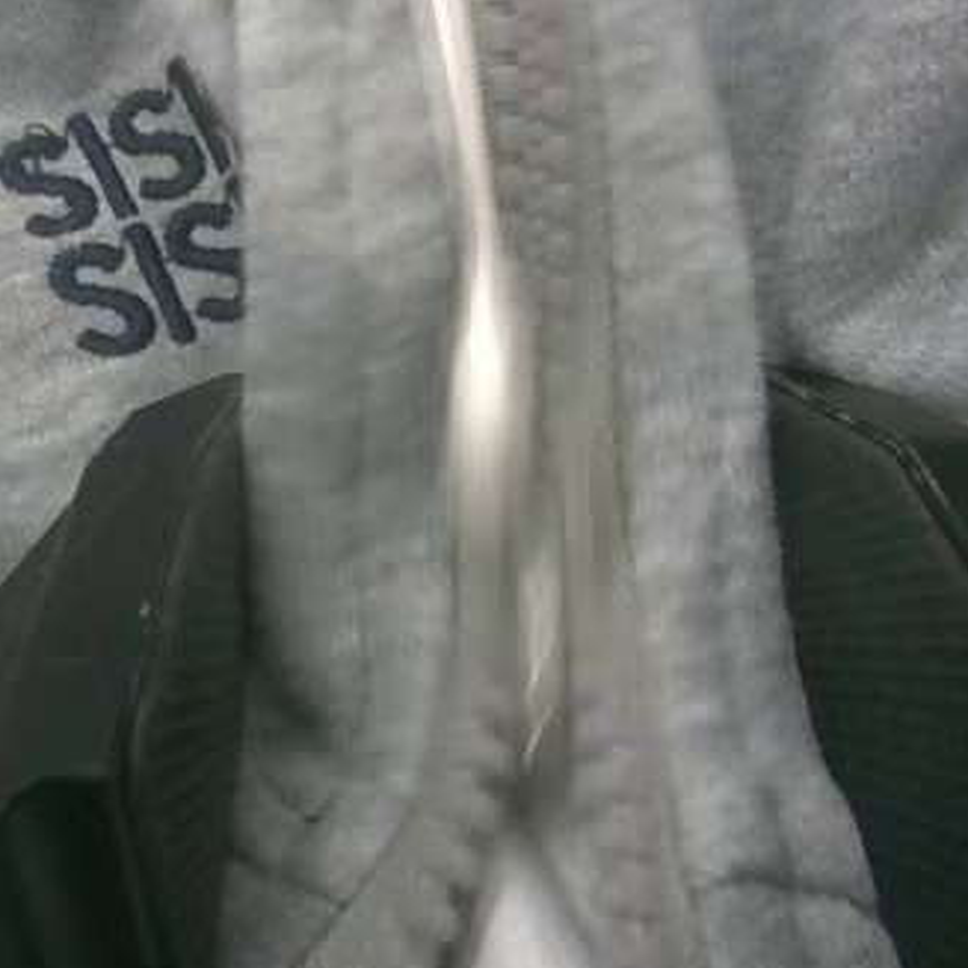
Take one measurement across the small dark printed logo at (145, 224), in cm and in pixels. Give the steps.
Real size: about 2.2 cm
Edges: (96, 119), (197, 336)
Size in the image = sqrt((197 - 96)^2 + (336 - 119)^2) = 239 px
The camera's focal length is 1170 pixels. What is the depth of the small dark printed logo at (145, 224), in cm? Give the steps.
Distance from the camera = focal length * real size / size in the image = 1170 * 2.2 / 239 = 10.8 cm
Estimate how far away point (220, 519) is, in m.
0.083
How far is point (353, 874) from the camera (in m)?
0.082
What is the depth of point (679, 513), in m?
0.083
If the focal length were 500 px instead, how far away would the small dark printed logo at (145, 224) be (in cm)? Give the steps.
Distance from the camera = focal length * real size / size in the image = 500 * 2.2 / 239 = 4.6 cm
